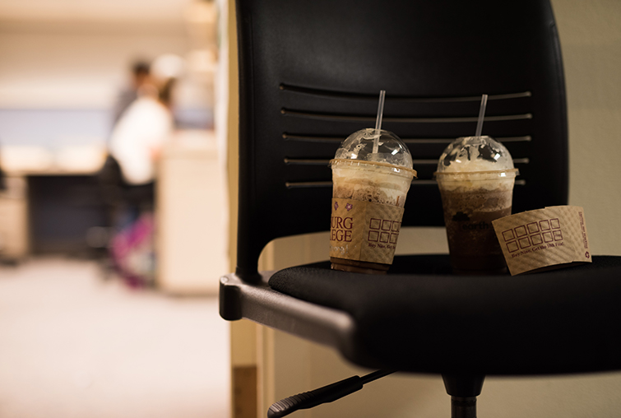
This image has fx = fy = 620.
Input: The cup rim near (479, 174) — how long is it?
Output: 10.4 centimeters
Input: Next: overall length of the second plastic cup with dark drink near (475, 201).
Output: 16.8 centimeters
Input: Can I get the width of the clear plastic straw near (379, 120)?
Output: 0.7 centimeters
